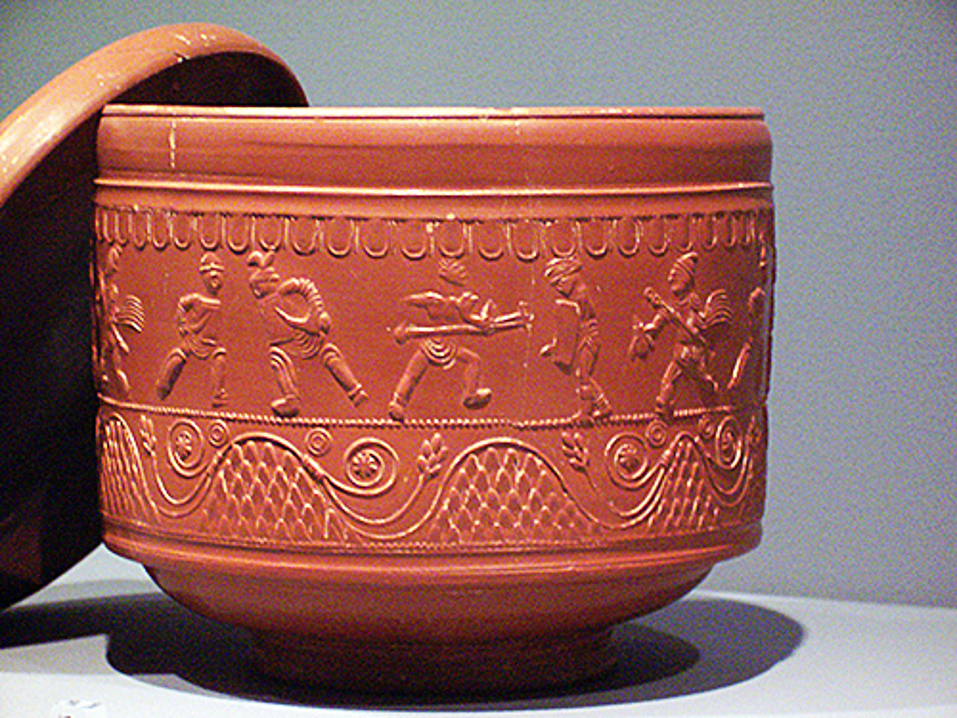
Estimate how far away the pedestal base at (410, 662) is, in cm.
111.9
